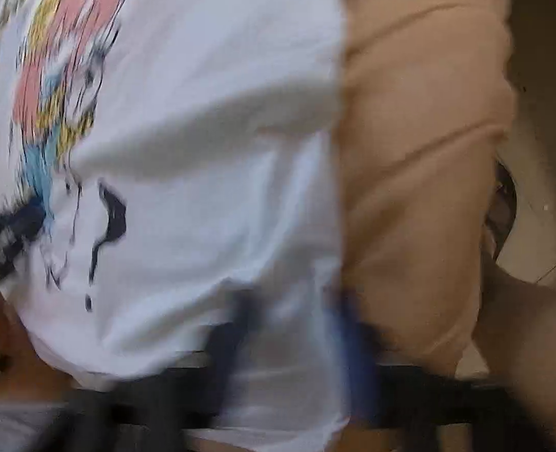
Work out which of the point at (x=397, y=266) and the point at (x=185, y=31) is closer to the camera. The point at (x=397, y=266).
Work out which of the point at (x=62, y=288) and the tan bed cover @ (x=419, y=105) is closer to the camera. The tan bed cover @ (x=419, y=105).
Work out which of the point at (x=99, y=326) and the point at (x=245, y=400) is closer to the camera. The point at (x=245, y=400).
Work out which of the point at (x=97, y=208) and the point at (x=388, y=40) is closer to the camera. The point at (x=388, y=40).
